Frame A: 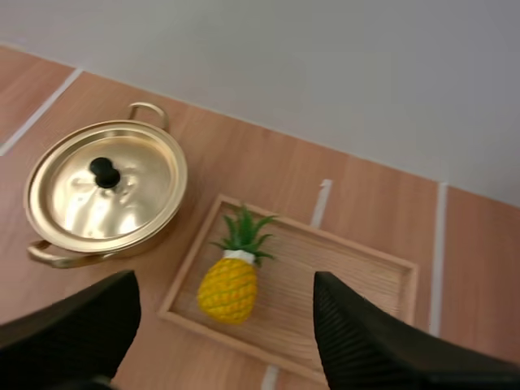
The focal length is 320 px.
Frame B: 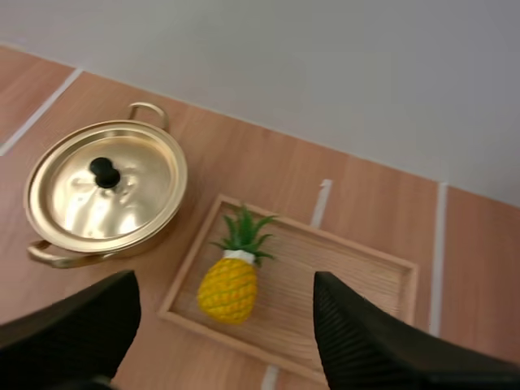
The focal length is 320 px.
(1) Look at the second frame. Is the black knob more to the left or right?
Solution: Left.
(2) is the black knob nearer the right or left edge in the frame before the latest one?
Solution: Left.
